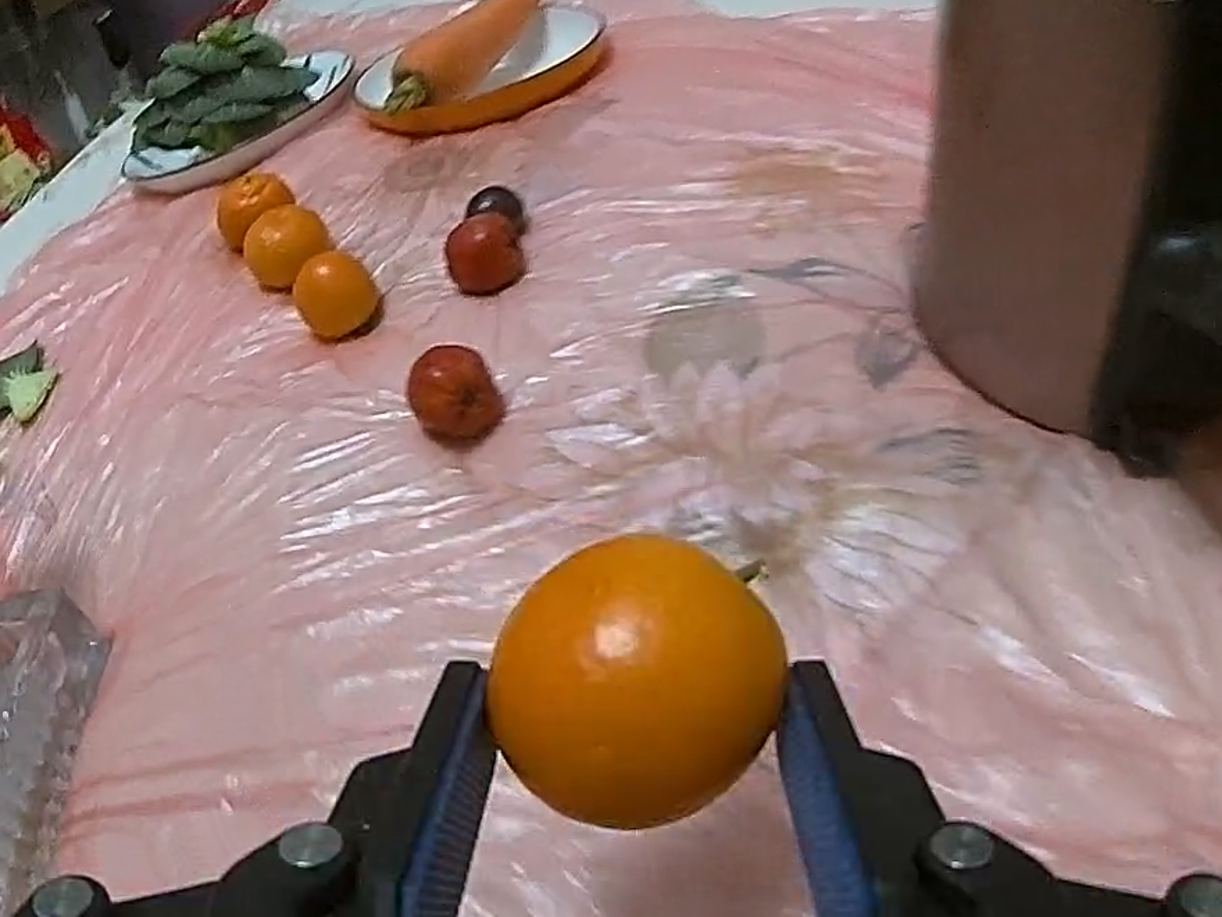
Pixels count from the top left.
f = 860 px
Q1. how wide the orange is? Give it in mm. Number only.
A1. 39

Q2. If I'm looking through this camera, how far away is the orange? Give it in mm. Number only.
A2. 99

